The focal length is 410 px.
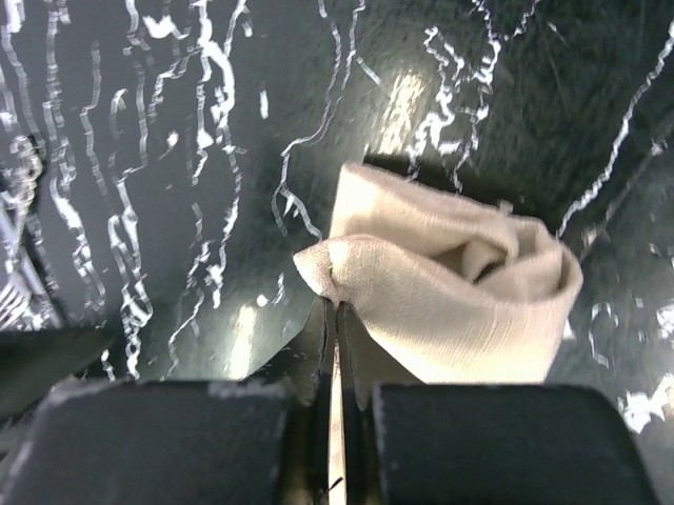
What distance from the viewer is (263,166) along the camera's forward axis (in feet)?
0.589

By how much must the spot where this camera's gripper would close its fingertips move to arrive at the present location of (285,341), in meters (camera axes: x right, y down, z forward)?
(-0.027, 0.024, 0.065)

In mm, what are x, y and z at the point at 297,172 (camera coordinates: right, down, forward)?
(-18, -36, 173)

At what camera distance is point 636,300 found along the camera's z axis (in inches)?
5.12

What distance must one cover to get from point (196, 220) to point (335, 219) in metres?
0.099

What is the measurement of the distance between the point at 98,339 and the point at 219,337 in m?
0.075

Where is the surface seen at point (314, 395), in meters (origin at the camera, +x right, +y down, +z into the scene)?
(-0.004, 0.023, 0.068)

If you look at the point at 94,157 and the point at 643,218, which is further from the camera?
the point at 94,157

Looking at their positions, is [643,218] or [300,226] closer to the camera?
[643,218]

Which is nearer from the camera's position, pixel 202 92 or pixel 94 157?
pixel 202 92

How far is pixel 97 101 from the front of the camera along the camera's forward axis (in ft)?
0.706

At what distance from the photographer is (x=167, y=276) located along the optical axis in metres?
0.242

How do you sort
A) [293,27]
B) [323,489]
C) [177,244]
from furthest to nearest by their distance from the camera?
[177,244] → [293,27] → [323,489]

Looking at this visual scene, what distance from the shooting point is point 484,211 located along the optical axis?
0.132m

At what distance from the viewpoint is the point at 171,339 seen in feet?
0.868

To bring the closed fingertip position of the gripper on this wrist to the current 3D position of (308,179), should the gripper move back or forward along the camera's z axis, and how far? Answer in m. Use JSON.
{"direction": "forward", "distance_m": 0.022}

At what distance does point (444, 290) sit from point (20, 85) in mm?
274

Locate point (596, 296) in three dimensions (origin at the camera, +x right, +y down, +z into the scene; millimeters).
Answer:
(84, 13, 135)

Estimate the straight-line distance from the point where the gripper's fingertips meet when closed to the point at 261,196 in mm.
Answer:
69

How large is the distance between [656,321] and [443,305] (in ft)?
0.228

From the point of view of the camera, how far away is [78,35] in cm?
20.3

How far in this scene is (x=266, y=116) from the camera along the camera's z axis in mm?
170

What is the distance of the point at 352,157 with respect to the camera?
0.520ft

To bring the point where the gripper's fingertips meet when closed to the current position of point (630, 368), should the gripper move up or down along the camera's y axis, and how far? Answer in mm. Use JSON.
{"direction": "down", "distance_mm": 19}

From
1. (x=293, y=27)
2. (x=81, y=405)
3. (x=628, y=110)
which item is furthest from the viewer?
(x=293, y=27)

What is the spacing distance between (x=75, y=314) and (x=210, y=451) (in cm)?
34.7

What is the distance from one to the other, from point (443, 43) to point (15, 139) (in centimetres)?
27.6
